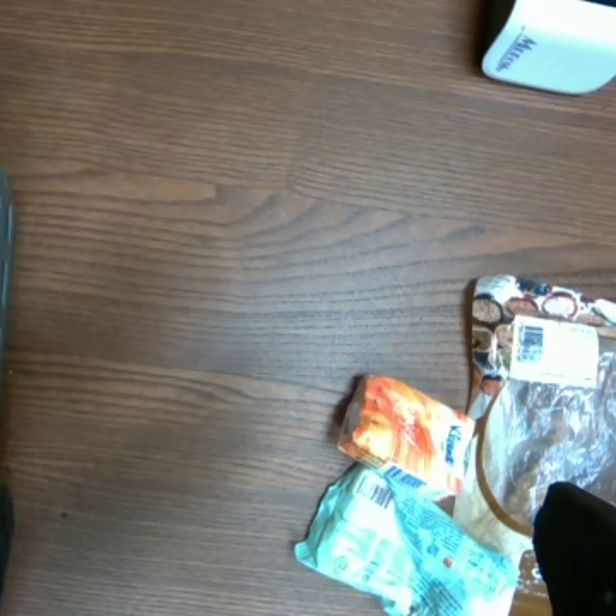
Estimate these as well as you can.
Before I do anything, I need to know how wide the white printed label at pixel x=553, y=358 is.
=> approximately 2.0 inches
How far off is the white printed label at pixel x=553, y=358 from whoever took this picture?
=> approximately 13.4 inches
